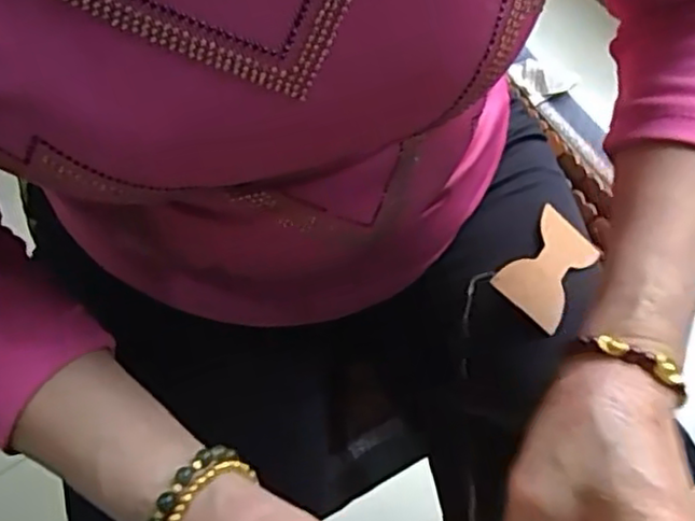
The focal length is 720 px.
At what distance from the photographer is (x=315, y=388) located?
0.522 m

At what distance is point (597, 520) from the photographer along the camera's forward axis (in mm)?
255

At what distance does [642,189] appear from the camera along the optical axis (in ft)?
0.991

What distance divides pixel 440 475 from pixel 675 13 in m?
0.357

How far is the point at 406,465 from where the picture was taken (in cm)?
52.7

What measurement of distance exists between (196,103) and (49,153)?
50mm

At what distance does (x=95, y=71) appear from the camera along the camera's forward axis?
21.9 cm

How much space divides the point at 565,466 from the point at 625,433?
0.024 meters

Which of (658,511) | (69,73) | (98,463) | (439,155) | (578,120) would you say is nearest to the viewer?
(69,73)

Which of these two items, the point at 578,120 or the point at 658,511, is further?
the point at 578,120

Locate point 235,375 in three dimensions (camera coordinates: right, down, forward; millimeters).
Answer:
(-76, 77, 505)

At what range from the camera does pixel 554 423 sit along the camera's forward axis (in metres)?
0.269

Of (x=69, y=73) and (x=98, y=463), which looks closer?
(x=69, y=73)

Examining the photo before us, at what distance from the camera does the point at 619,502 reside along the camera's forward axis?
25.0 centimetres

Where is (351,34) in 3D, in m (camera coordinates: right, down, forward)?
(0.002, -0.075, 0.233)

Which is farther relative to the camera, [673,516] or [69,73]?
[673,516]

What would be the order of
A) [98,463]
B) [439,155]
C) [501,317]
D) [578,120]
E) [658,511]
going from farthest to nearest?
[578,120]
[501,317]
[439,155]
[98,463]
[658,511]

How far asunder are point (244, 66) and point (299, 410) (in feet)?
1.089

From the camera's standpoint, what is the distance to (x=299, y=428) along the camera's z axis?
0.512 m

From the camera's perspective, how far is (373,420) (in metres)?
0.530

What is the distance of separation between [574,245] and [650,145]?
16.2cm

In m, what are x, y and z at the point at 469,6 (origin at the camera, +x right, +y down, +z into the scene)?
(0.041, -0.085, 0.232)

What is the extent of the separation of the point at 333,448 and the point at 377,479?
38 millimetres
